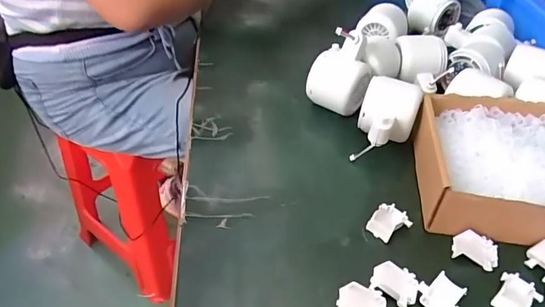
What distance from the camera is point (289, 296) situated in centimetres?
29.4

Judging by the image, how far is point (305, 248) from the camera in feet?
1.065

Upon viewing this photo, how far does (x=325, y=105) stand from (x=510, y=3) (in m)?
0.338

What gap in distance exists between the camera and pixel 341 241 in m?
0.332

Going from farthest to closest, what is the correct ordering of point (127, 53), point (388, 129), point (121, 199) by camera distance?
point (121, 199), point (127, 53), point (388, 129)

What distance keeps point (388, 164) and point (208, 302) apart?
222 mm

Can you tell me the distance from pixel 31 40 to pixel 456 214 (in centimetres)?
66.9

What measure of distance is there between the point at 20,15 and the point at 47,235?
0.834 m

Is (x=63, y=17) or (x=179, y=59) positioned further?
(x=179, y=59)

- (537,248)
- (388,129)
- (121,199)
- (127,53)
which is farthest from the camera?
(121,199)

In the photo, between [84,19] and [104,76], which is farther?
[104,76]

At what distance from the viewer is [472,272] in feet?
1.029

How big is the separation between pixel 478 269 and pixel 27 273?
1.295 m

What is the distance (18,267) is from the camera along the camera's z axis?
1234mm

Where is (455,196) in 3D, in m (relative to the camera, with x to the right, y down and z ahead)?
(0.138, 0.032, 0.304)

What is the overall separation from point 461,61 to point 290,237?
0.977 ft

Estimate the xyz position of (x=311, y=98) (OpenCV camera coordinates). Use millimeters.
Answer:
(44, -59, 458)

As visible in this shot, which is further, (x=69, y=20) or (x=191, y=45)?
(x=191, y=45)

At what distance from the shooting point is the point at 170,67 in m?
0.765

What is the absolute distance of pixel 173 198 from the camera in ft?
3.353

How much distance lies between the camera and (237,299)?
290mm

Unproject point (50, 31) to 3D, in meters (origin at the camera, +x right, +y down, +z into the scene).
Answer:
(-0.331, -0.182, 0.658)

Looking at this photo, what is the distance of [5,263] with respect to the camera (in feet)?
4.151
